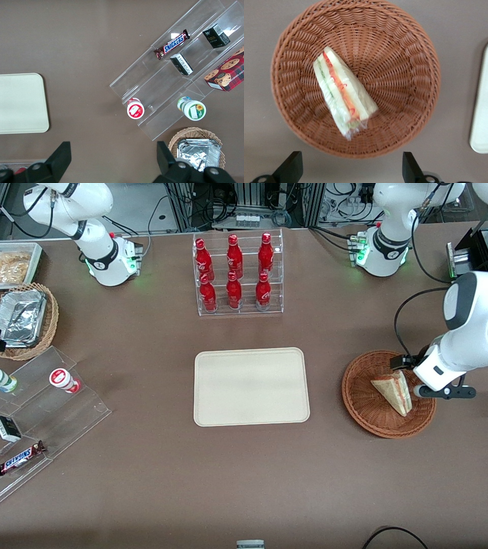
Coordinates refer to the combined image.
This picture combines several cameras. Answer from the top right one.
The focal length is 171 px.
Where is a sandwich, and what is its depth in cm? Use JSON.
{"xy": [343, 91], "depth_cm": 25.8}
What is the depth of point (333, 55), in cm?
28.3
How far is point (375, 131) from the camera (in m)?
0.378
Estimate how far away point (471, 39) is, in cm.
32.4
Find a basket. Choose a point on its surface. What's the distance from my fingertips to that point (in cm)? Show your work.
Where the fingertips would meet: pixel (353, 154), depth ≈ 16.3 cm
Basket: pixel (409, 44), depth ≈ 29.4 cm
Forward = object depth − fingertip depth = 29.4 − 16.3 = 13.1 cm
Right of the fingertips ≈ 8.7 cm
Down from the fingertips ≈ -14.8 cm
Straight-line distance = √(forward² + right² + down²) = √(13.1² + 8.7² + (-14.8)²) = 21.6 cm
